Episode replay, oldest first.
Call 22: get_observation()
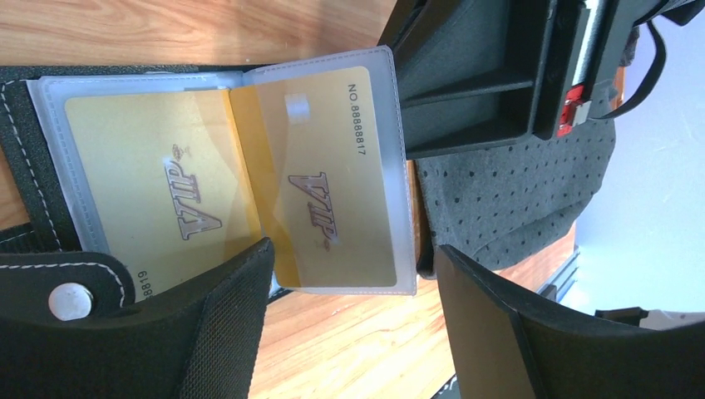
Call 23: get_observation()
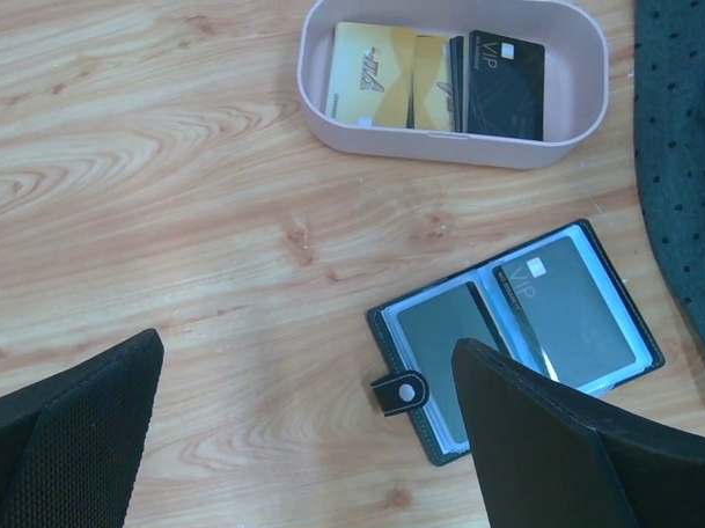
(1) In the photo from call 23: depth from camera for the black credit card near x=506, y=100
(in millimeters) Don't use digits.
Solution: three hundred thirty millimetres
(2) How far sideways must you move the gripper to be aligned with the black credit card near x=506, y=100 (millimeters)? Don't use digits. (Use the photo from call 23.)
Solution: one hundred twenty-seven millimetres to the right
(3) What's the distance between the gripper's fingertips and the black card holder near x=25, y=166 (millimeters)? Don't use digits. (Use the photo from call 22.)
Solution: one hundred eight millimetres
